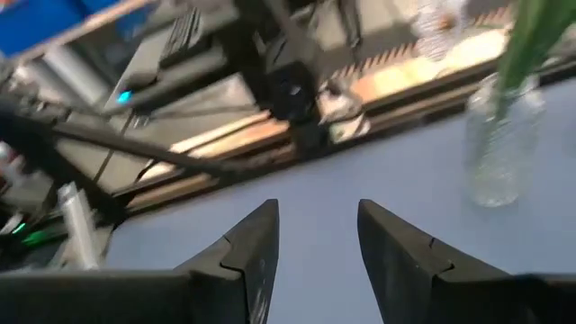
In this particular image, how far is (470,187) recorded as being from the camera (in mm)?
311

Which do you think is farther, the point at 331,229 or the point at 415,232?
the point at 331,229

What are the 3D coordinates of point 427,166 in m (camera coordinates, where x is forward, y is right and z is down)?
(0.358, 0.167, 0.004)

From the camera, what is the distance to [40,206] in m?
0.597

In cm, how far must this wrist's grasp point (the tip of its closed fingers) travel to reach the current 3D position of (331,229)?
24.7

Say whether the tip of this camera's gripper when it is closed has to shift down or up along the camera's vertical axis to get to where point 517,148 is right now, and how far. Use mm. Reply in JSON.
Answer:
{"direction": "up", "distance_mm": 32}

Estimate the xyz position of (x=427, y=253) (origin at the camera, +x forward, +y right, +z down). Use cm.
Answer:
(6.5, 3.1, 2.0)

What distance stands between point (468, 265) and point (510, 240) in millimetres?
273

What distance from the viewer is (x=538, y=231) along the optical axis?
26.7 centimetres

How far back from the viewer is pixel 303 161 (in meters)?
0.438

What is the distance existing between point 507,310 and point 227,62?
0.758 metres

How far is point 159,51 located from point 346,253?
2.742 feet

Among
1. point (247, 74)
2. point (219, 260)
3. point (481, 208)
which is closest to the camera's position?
point (219, 260)

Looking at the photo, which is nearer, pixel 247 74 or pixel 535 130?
pixel 535 130

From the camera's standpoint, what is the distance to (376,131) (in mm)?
413

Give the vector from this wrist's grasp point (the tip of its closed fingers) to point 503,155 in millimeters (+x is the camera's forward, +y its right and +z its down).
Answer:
(150, 180, -26)

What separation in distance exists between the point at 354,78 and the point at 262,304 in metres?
0.519

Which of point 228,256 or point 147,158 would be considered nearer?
point 228,256

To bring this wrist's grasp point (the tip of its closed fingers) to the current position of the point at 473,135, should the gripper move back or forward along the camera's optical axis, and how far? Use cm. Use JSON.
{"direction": "forward", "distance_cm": 15.7}

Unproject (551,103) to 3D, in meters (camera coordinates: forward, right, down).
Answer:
(0.354, 0.320, -0.074)

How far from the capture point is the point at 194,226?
0.429 metres

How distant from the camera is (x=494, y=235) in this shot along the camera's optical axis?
278 mm

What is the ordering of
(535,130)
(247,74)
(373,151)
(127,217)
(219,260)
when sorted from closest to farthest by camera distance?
(219,260), (535,130), (373,151), (127,217), (247,74)

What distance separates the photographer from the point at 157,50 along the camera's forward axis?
89.3 centimetres

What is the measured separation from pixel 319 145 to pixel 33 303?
403mm

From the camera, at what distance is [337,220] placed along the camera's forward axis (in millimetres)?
351

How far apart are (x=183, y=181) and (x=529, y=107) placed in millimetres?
466
